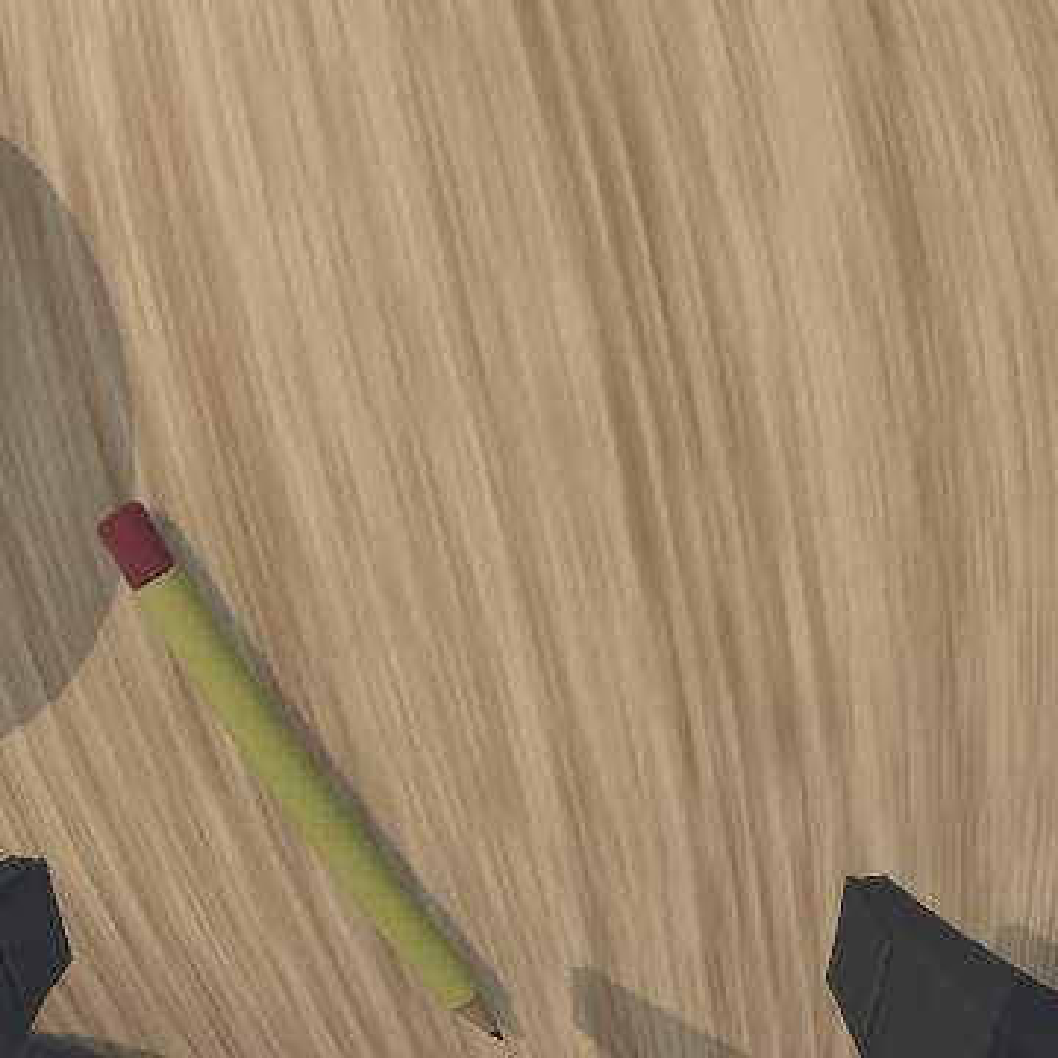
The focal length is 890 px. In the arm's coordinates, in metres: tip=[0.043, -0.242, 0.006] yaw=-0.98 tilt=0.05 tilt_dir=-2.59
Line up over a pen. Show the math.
Pen: pixel (286, 762)
Where the gripper would land: (466, 689)
Offset right in the image ≈ -0.034 m
Offset up in the image ≈ -0.012 m
Image right, in the arm's axes = (cos(yaw), sin(yaw)) = (cos(-0.98), sin(-0.98)) = (0.557, -0.830)
Image up, in the arm's axes = (-sin(yaw), cos(yaw)) = (0.830, 0.557)
Move = offset right × image right + offset up × image up = -0.034 × (0.557, -0.830) + (-0.012) × (0.830, 0.557) = (-0.029, 0.022) m
Target = tip + move = (0.043, -0.242) + (-0.029, 0.022) = (0.014, -0.220) m
Distance to move = √((-0.029)² + 0.022²) = 0.036 m
Lined up already (within 0.02 m)? 0.036 ≥ 0.02, so no
